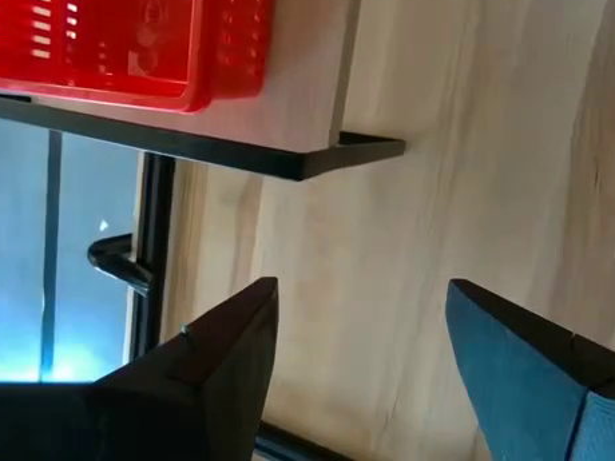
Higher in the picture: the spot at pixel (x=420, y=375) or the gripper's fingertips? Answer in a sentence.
The gripper's fingertips are higher in the picture.
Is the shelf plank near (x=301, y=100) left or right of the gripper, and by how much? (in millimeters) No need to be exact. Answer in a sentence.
The arm's lateral step to align the jaws with the shelf plank near (x=301, y=100) is 24 millimeters to the left.
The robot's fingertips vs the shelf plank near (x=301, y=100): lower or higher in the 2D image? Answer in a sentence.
The robot's fingertips are lower in the 2D image.
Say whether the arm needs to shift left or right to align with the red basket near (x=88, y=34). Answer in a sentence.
In this image, the red basket near (x=88, y=34) sits on the gripper's left.
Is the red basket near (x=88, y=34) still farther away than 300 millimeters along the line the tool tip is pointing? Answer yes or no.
no
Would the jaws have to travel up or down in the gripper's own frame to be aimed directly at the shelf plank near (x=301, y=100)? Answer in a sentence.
For pointing at the shelf plank near (x=301, y=100), the required vertical shift in the gripper's own frame is up.
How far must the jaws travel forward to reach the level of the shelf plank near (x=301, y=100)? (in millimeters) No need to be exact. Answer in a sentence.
For the fingertips to be even with the shelf plank near (x=301, y=100), the arm must advance 103 millimeters.
